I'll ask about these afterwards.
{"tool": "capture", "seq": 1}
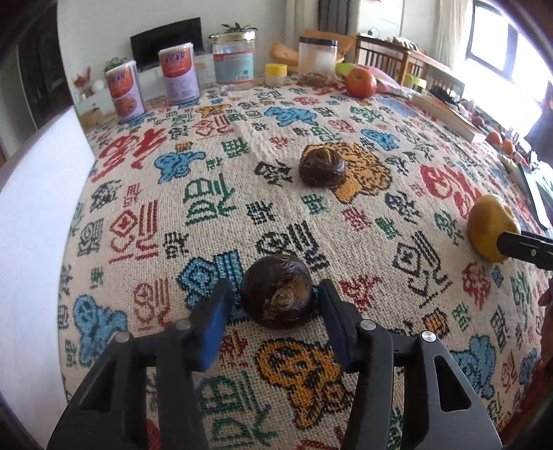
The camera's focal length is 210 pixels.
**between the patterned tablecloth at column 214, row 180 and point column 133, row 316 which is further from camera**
the patterned tablecloth at column 214, row 180

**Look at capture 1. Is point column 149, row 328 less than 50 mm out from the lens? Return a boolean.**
false

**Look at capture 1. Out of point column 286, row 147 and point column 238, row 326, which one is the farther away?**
point column 286, row 147

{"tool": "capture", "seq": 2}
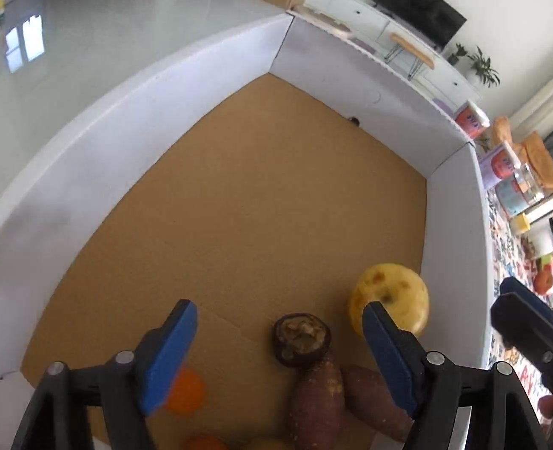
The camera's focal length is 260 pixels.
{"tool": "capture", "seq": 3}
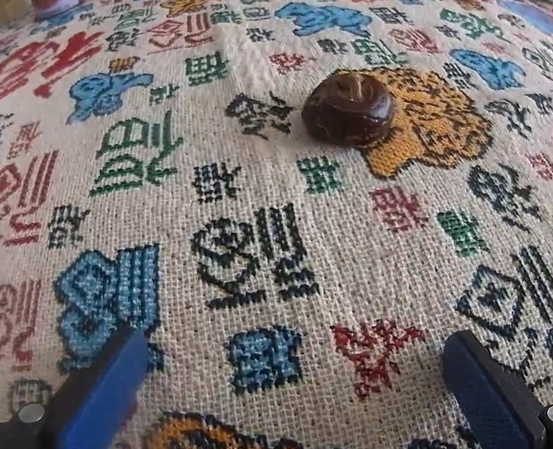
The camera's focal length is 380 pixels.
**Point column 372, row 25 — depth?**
253 mm

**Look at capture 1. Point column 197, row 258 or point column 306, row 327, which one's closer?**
point column 306, row 327

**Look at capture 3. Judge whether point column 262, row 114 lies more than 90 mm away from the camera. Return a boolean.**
true

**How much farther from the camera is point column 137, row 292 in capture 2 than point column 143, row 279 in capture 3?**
36 mm

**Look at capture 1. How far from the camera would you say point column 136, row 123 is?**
291 mm

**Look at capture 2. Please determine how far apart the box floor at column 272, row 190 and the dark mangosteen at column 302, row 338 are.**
133 mm

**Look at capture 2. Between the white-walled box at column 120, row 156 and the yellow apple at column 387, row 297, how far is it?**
210 mm

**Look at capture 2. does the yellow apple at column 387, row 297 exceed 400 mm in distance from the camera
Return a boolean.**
false

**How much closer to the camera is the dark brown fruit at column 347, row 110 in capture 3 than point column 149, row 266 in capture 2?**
24 mm

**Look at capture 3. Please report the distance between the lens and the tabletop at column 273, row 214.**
145 mm

